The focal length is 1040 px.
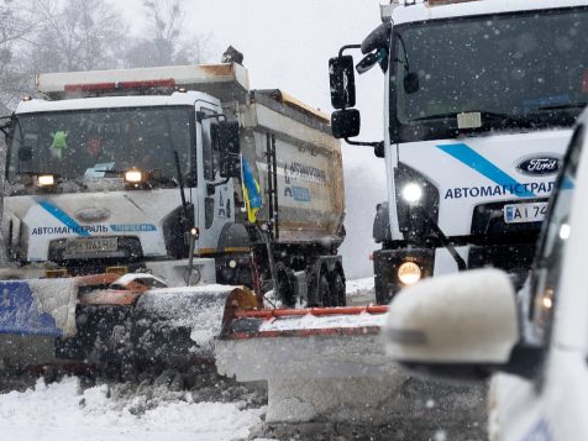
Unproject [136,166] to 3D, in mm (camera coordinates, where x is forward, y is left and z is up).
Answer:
(10706, 1610, 553)

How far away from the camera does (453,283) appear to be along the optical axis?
1.90 m

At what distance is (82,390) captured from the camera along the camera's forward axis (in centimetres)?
871

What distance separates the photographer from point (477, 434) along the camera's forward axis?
6737mm

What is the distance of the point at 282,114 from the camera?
45.9 ft

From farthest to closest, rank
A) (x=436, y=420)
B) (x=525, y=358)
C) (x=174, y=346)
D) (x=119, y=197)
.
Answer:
(x=119, y=197) → (x=174, y=346) → (x=436, y=420) → (x=525, y=358)

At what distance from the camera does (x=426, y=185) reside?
7.48 meters

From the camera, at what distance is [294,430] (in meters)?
6.92

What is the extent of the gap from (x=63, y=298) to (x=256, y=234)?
3.53 meters

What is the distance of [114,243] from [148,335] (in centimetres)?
237

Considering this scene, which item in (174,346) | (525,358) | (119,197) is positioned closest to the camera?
(525,358)

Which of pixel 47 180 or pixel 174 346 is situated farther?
pixel 47 180

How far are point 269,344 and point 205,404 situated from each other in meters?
1.54

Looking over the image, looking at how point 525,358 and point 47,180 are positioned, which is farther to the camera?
point 47,180

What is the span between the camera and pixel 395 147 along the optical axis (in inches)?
300

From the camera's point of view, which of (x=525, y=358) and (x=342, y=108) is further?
(x=342, y=108)

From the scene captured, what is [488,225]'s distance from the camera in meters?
7.30

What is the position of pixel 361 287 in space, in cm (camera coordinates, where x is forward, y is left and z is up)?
(2834, -184, -183)

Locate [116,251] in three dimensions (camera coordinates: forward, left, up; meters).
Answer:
(10.43, 1.77, -0.31)

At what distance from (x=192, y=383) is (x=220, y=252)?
9.27 ft

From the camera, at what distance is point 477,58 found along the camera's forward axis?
7.55 metres

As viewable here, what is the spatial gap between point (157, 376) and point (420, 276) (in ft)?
8.24

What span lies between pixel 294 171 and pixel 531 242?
7.27 m
